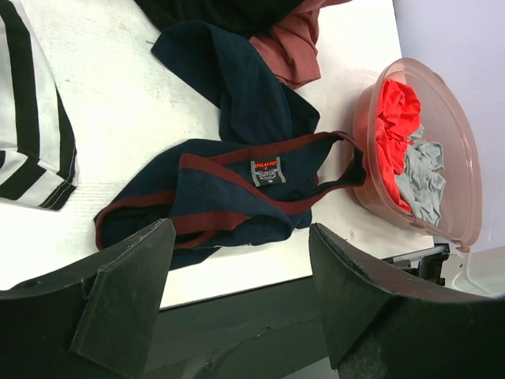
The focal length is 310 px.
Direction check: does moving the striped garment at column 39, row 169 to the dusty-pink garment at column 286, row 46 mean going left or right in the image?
Right.
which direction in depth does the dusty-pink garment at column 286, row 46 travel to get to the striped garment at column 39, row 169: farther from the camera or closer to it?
Closer.
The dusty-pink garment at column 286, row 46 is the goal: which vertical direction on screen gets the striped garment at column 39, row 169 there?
Up.
